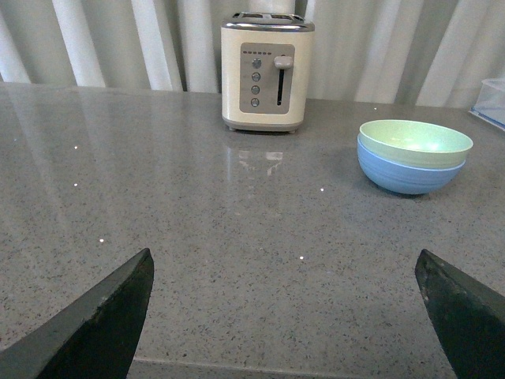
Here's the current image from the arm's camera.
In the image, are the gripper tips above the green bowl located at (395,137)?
No.
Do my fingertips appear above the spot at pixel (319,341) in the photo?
Yes.
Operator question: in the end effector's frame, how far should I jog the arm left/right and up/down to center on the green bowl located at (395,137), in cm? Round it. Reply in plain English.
Go 21 cm to the right and 9 cm down.
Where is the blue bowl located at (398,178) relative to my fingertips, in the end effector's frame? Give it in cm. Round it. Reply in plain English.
The fingertips will meet the blue bowl located at (398,178) after a gripper-frame move of 17 cm to the right, 10 cm down and 26 cm forward.
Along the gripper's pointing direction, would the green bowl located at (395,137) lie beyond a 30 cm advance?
Yes.
